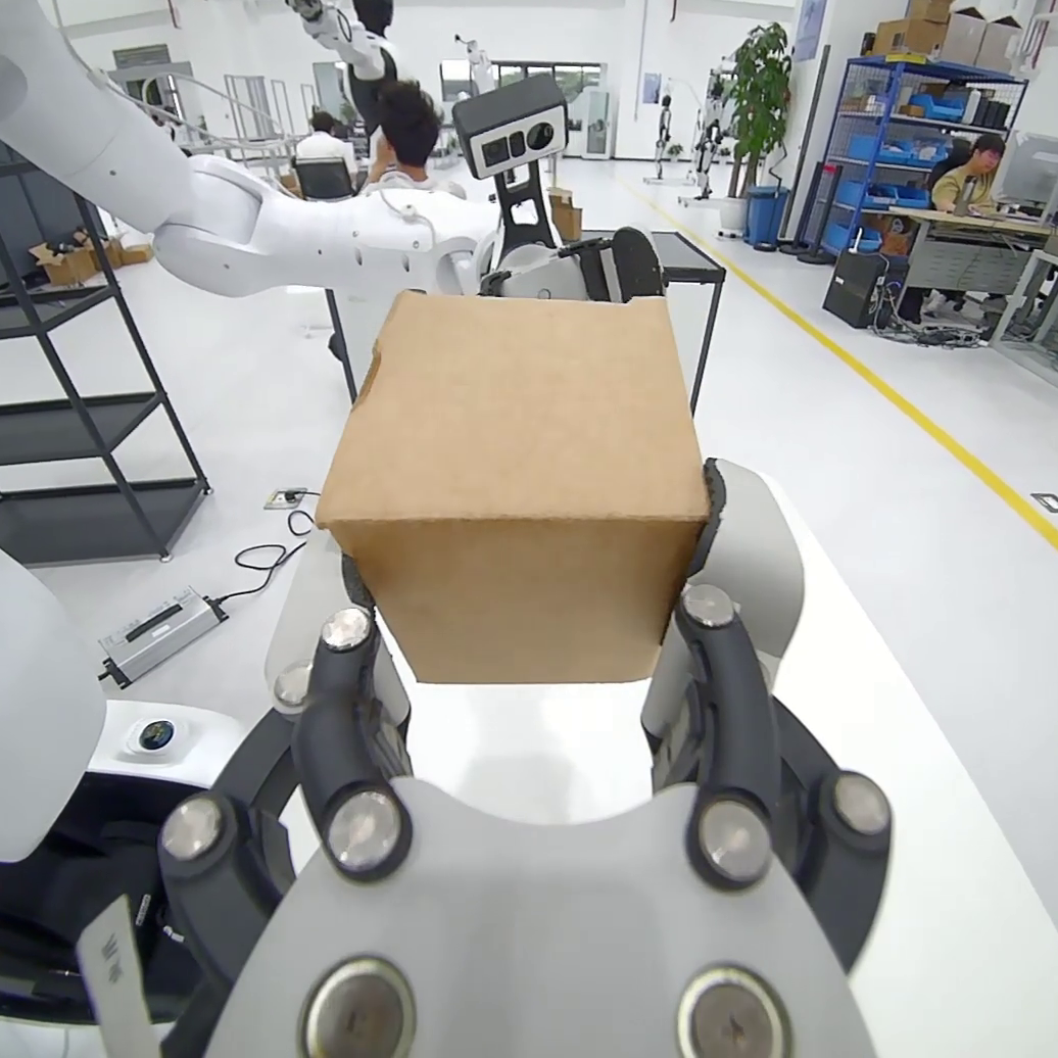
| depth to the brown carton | 100 millimeters |
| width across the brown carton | 78 millimeters |
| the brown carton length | 114 millimeters |
